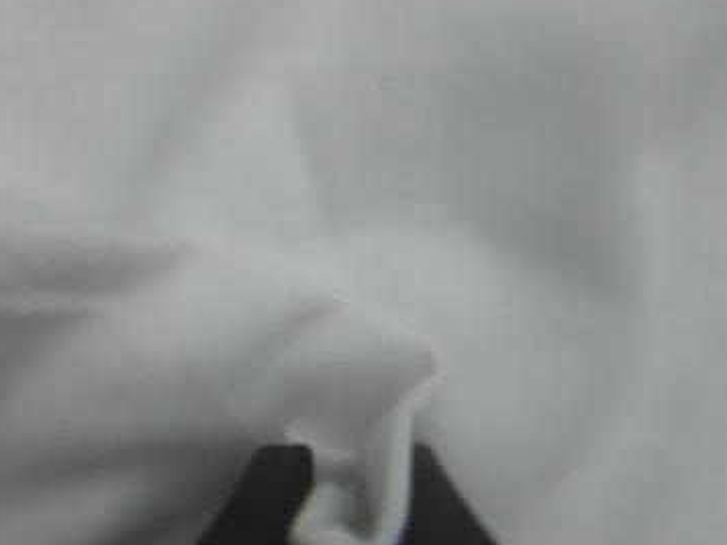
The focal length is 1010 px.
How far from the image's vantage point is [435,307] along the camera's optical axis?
12.6 cm

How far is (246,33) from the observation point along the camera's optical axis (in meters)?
0.121

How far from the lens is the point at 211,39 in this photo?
12.0 cm

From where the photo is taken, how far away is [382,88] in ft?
0.408

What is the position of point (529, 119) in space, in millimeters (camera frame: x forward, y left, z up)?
(127, -21, 19)

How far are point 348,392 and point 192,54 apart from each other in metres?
0.044

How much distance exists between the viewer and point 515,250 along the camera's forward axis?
0.129 metres

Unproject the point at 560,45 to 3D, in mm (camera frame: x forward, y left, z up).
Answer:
(126, -25, 28)

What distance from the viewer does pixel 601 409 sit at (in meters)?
0.130

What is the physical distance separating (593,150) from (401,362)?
3.6 centimetres

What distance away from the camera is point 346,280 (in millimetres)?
123

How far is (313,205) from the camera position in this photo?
12.3cm

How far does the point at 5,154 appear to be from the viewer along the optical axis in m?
0.114

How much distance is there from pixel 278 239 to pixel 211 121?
0.64 inches

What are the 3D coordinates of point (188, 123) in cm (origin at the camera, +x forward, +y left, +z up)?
(12.0, 2.1, 1.8)
